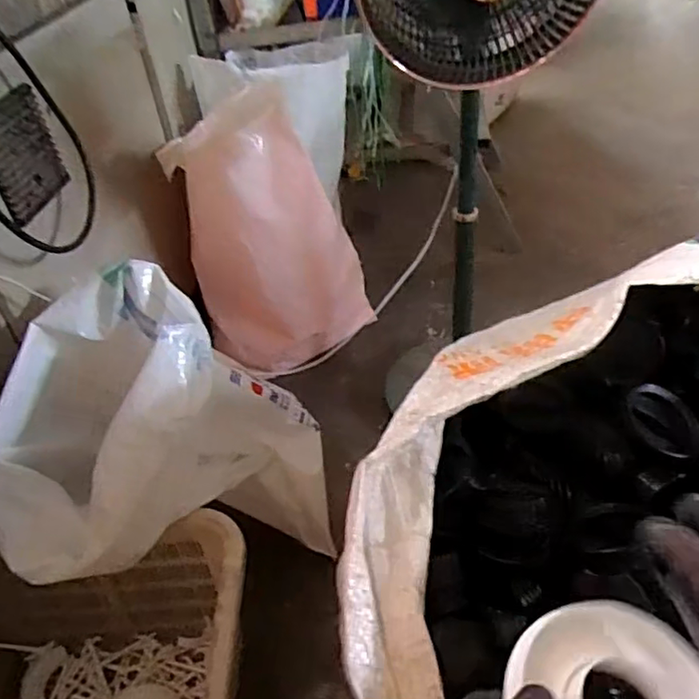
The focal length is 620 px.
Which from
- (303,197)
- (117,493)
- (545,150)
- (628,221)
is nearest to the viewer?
(117,493)

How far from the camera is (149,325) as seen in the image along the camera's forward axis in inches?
31.26

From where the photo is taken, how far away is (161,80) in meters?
1.266

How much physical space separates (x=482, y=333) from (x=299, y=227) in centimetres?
65.6

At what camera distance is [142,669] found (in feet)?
3.028

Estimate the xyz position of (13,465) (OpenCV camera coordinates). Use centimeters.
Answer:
(-42.8, 14.7, 78.7)

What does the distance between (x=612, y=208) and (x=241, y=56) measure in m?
1.385

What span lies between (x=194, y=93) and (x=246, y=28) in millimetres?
210

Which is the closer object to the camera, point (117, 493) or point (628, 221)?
point (117, 493)

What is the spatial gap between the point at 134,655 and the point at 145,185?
810 mm

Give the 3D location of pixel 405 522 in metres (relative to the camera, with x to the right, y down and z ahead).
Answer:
(0.041, 0.126, 0.448)

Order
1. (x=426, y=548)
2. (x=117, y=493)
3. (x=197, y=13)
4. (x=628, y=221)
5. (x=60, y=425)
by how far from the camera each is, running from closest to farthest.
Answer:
(x=426, y=548)
(x=117, y=493)
(x=60, y=425)
(x=197, y=13)
(x=628, y=221)

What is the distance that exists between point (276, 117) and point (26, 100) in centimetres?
37.0

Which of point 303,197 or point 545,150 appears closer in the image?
point 303,197

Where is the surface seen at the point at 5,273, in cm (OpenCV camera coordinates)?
(-45.3, -10.0, 81.4)

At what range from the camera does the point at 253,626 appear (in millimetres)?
934

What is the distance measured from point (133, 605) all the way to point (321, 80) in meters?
1.077

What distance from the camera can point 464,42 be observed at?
2.394ft

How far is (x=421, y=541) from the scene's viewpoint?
0.437 m

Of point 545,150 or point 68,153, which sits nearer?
point 68,153

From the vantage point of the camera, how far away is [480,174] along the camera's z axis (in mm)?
1584

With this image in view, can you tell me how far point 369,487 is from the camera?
46.7cm

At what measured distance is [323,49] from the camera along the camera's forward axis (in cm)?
150.5
